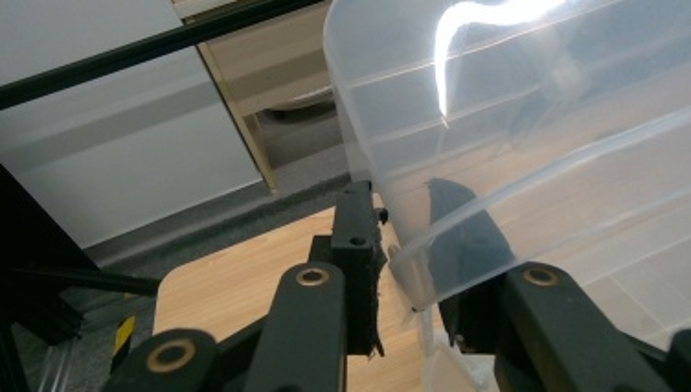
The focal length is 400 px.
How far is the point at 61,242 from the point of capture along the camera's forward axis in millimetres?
1147

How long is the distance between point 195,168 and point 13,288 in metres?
0.591

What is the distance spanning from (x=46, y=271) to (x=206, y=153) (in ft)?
1.847

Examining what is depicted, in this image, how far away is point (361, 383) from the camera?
32.1 cm

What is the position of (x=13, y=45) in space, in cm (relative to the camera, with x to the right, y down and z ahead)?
(-88.2, -40.1, 108.3)

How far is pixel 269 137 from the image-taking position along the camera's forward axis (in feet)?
6.185

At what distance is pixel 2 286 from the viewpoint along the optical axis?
108.9 centimetres

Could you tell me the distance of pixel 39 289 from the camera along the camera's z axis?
3.907ft

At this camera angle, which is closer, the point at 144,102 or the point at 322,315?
the point at 322,315

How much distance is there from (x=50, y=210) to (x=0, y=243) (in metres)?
0.282

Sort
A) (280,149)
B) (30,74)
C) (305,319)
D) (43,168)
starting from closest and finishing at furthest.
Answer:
(305,319), (30,74), (43,168), (280,149)

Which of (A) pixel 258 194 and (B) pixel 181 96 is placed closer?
(B) pixel 181 96

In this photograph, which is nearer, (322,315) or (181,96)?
(322,315)

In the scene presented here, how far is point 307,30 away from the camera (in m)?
1.282

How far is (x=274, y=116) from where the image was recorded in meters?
2.028

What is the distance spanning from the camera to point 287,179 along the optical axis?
5.250ft

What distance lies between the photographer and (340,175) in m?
1.535

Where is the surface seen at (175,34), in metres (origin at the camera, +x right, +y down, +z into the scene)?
(-0.374, -0.357, 0.884)

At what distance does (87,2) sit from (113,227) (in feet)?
2.447

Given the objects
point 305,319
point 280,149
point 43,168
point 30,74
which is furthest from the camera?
point 280,149

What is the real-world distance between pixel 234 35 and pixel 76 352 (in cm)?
106.3

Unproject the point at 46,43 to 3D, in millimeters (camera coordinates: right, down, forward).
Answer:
(-810, -414, 1100)

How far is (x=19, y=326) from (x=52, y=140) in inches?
23.36
